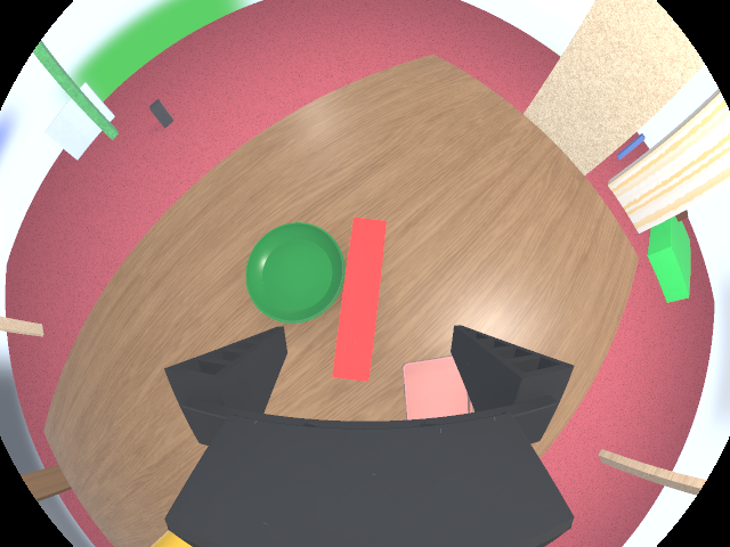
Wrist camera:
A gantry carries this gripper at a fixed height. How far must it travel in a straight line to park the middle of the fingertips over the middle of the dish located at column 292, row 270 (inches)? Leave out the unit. 5
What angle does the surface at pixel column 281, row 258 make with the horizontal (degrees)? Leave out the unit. 0
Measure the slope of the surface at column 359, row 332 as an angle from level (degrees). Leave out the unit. 0
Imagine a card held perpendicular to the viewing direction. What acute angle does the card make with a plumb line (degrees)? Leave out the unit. 77
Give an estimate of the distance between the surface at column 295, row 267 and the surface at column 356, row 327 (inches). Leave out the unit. 5
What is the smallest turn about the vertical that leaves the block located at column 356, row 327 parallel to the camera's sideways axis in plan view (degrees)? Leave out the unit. 83
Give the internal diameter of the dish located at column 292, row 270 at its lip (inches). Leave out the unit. 5
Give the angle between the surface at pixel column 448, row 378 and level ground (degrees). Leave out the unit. 0
